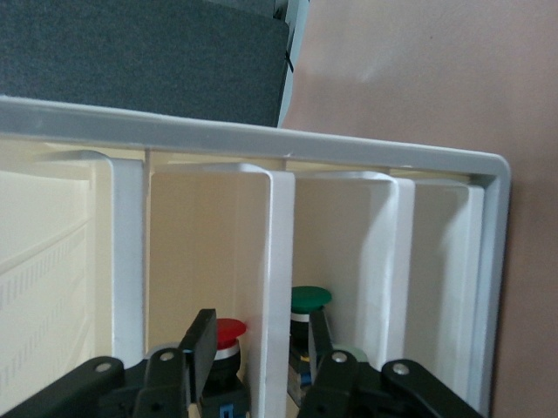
**Question:** The green-capped button at (309, 300) is how far from the camera? Answer in cm.
**Answer:** approx. 24 cm

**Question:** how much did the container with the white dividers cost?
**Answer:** i can't tell what it cost from a photo.

**Question:** Distance of pixel (459, 49) from the lens? Answer in cm.
**Answer:** approx. 26 cm

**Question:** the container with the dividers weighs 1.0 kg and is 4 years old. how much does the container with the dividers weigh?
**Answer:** it weighs 1.0 kg.

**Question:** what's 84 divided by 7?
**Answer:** it's 12

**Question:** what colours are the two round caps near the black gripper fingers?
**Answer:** one cap is red and the other is green.

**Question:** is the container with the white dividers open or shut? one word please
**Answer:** open

